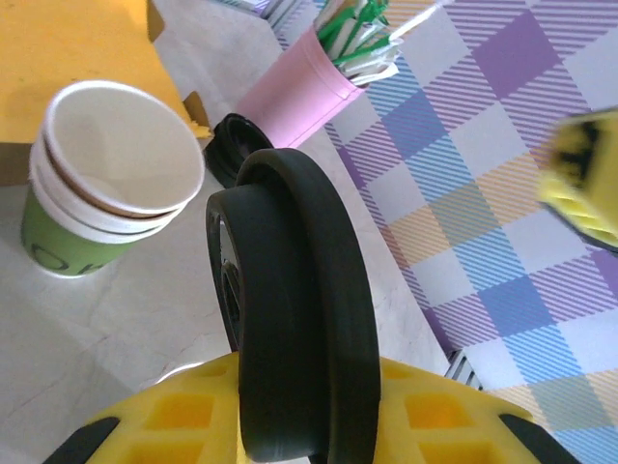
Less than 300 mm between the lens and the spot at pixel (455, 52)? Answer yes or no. No
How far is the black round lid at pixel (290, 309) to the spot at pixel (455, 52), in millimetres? Roughly 651 mm
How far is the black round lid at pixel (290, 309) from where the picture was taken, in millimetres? Roughly 73 mm
